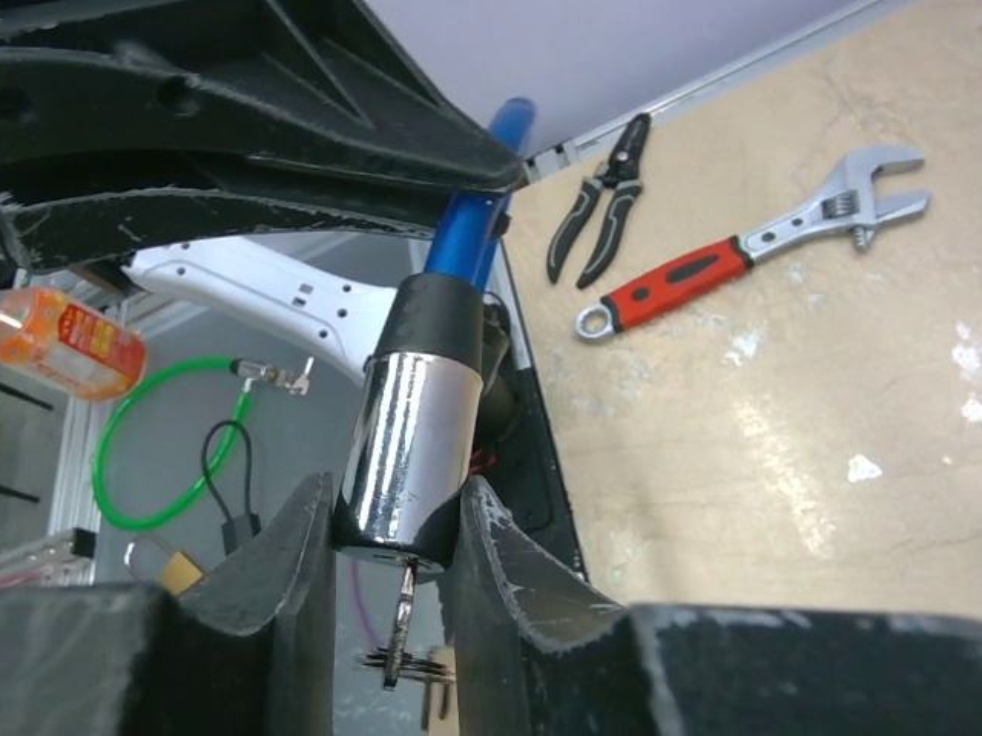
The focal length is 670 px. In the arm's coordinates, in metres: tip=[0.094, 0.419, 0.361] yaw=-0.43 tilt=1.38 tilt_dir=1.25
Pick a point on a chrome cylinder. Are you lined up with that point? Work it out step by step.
Chrome cylinder: pixel (418, 437)
Going straight down, the gripper lands at: (675, 669)
Offset right in the image ≈ 0.017 m, ignoring height (the point only appears left of the landing spot because of the viewpoint)
Offset up in the image ≈ 0.000 m
Image right, in the arm's axes = (cos(yaw), sin(yaw)) = (cos(-0.43), sin(-0.43)) = (0.909, -0.417)
Image up, in the arm's axes = (-sin(yaw), cos(yaw)) = (0.417, 0.909)
Move = offset right · image right + offset up · image up = 0.017 · (0.909, -0.417) + 0.000 · (0.417, 0.909) = (0.015, -0.007) m
New position = tip + move = (0.094, 0.419) + (0.015, -0.007) = (0.109, 0.412) m
Length of the move = √(0.015² + (-0.007)²) = 0.017 m
Lined up (within 0.02 m)? 0.017 < 0.02, so yes
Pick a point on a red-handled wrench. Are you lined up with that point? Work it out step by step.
Red-handled wrench: pixel (743, 253)
Going straight down, the gripper lands at: (675, 669)
Offset right in the image ≈ 0.107 m
Offset up in the image ≈ 0.269 m
Image right, in the arm's axes = (cos(yaw), sin(yaw)) = (cos(-0.43), sin(-0.43)) = (0.909, -0.417)
Image up, in the arm's axes = (-sin(yaw), cos(yaw)) = (0.417, 0.909)
Move = offset right · image right + offset up · image up = 0.107 · (0.909, -0.417) + 0.269 · (0.417, 0.909) = (0.209, 0.200) m
New position = tip + move = (0.094, 0.419) + (0.209, 0.200) = (0.303, 0.619) m
Length of the move = √(0.209² + 0.200²) = 0.289 m
Lined up (within 0.02 m)? 0.289 ≥ 0.02, so no
